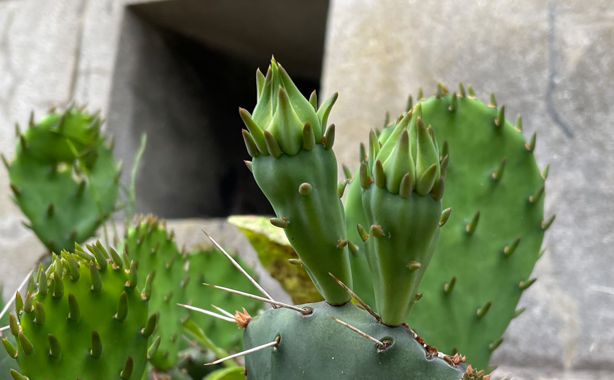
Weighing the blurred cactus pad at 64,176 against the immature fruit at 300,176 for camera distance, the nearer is the immature fruit.
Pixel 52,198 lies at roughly 0.453 metres from the camera.
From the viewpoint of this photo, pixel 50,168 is 0.455 metres away.
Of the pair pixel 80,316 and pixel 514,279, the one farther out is pixel 514,279.
